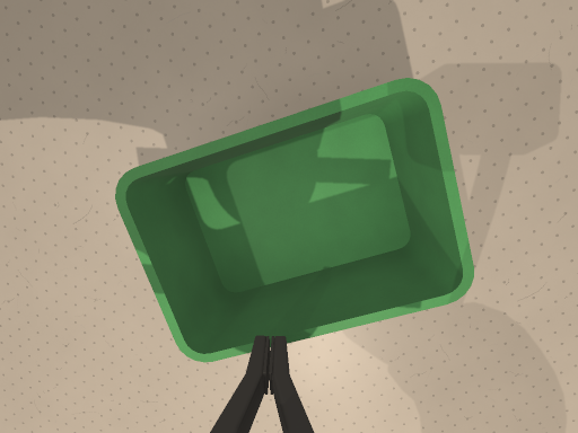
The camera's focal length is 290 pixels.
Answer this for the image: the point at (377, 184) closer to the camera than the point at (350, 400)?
yes
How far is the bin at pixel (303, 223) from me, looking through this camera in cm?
About 19.4 cm from the camera.
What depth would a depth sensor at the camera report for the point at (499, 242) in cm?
Approximately 19.3 cm.
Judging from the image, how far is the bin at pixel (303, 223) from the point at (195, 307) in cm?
8.3 cm or so.
